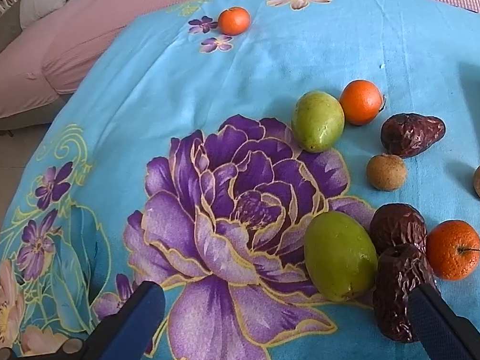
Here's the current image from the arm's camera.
Q: With pixel rows counted downward from the top edge, which has the smaller row number, the small brown fruit at (385,170) or the orange at (454,245)?
A: the small brown fruit
Q: If this camera image were flipped horizontally once, which side of the orange at (454,245) would the green mango-like fruit at (340,254) be on: left or right?
A: right
Q: To move the view from the green mango-like fruit at (340,254) over to the orange at (454,245), should the frame pan right or left?
A: right
